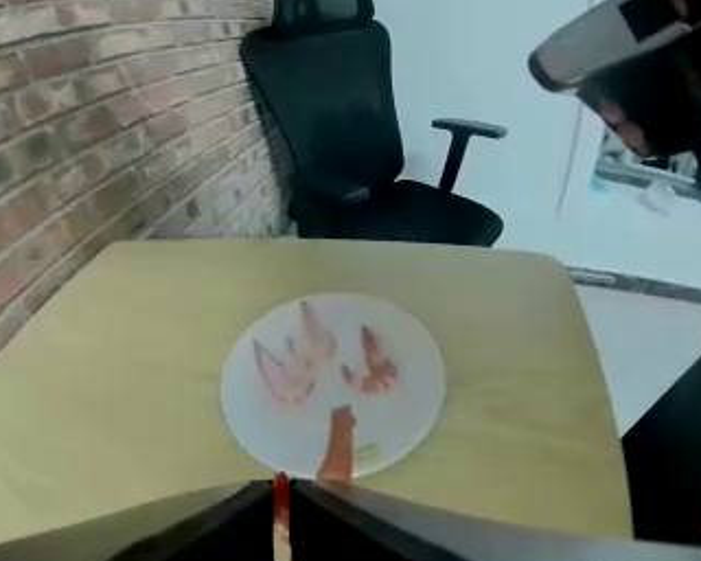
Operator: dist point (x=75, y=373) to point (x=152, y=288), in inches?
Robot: 5.1
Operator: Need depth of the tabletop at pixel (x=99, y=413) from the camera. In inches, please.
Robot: 8.0
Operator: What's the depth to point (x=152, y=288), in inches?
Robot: 13.1
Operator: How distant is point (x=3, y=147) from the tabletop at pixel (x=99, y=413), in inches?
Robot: 14.3
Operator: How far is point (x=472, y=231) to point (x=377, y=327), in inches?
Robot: 31.7
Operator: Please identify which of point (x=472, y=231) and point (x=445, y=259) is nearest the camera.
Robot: point (x=445, y=259)
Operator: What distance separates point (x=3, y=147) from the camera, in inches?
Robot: 10.2
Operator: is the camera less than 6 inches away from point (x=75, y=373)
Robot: No
